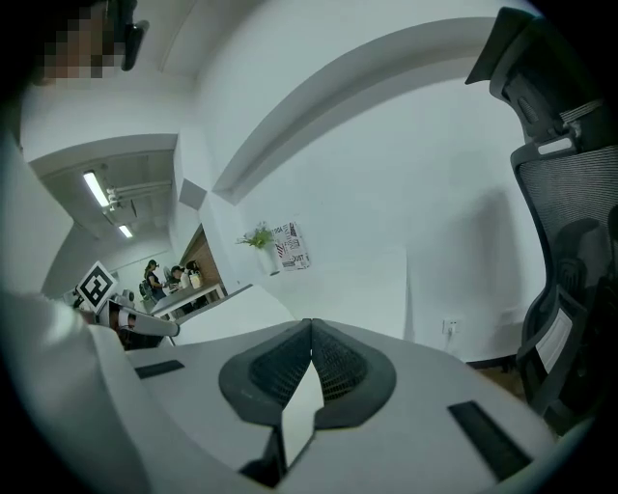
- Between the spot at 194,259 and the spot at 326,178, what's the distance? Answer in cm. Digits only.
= 332.4
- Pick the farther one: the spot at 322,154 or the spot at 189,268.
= spot at 189,268
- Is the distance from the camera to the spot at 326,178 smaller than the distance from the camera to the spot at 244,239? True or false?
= true
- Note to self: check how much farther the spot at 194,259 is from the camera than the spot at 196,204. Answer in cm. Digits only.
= 153.6
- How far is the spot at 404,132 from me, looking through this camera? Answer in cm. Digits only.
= 39.1
